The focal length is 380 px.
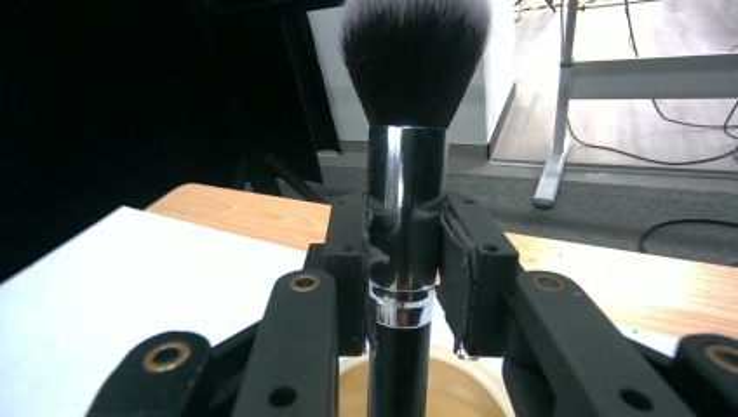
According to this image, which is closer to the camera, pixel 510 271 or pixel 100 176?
pixel 510 271

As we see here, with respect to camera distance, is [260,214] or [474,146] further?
[474,146]

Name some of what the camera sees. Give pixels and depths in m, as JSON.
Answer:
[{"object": "brush", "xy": [401, 216], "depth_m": 0.091}]

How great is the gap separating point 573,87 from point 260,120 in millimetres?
1151

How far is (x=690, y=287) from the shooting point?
28.0 cm

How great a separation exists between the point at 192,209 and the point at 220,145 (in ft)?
3.18

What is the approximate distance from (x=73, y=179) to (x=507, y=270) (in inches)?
48.54

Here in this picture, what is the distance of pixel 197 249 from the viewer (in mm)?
414

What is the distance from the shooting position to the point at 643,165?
4.525 feet

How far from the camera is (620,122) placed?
1649mm

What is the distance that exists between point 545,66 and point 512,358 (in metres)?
2.73

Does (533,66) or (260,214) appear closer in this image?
(260,214)

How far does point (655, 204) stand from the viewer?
48.11 inches

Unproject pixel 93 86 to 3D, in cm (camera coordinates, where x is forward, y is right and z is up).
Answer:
(101.2, -74.2, 33.0)

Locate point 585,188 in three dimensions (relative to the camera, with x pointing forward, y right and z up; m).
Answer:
(1.351, 0.780, 0.070)

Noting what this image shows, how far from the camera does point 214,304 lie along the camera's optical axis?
33.9 centimetres

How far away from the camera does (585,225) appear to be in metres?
1.21

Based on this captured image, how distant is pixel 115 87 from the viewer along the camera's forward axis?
106.1 cm
